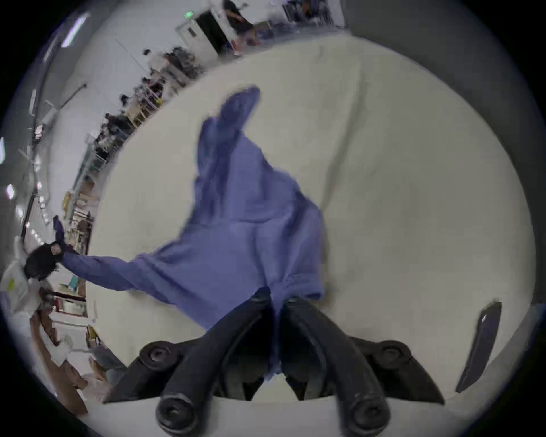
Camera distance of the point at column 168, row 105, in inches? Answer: 28.5 in
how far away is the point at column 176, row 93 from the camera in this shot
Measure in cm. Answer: 289.9 cm
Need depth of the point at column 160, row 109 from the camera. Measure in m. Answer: 0.796 m
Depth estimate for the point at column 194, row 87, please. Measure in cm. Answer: 65.9 cm
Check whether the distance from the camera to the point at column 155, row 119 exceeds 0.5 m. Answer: yes
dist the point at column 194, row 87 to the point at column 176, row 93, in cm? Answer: 398.7 cm
